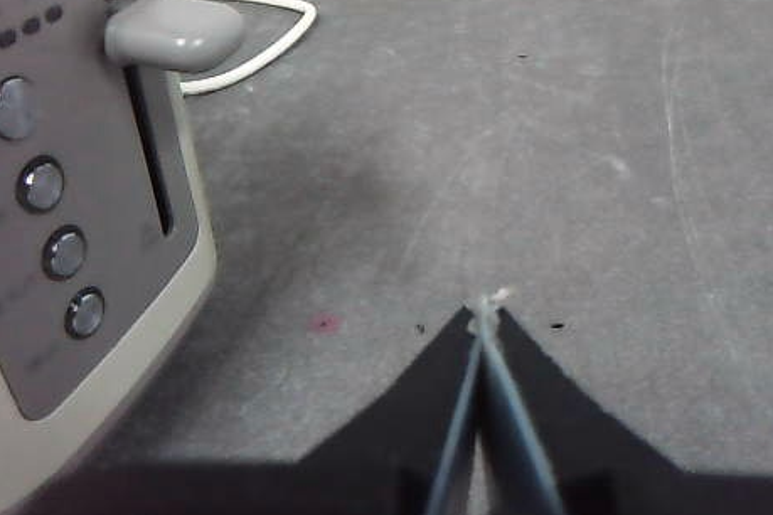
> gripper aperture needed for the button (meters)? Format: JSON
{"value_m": 0.011}
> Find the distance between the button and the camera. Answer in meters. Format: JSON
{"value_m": 0.181}
